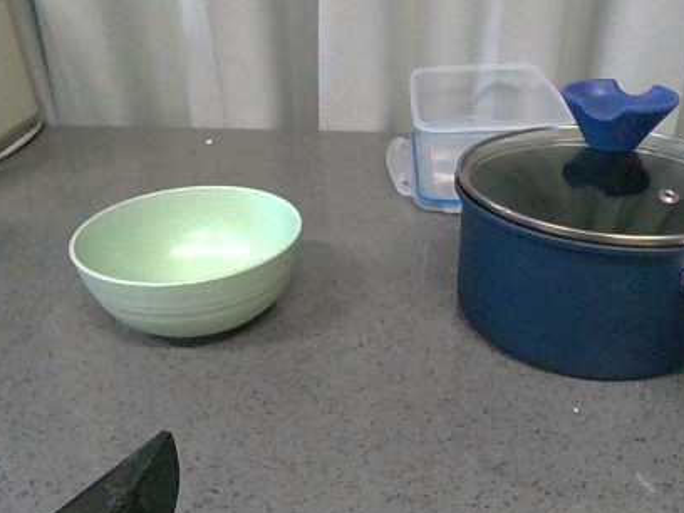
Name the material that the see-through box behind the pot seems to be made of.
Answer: Clear plastic
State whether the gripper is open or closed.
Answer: It can't be told, because only one dark tip shows at the bottom-left edge of the photo.
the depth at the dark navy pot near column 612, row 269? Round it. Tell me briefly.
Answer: About 31cm.
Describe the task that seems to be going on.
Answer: Unclear; perhaps handling kitchenware on a counter
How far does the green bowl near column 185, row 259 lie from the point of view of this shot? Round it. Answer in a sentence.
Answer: The depth is 45cm.
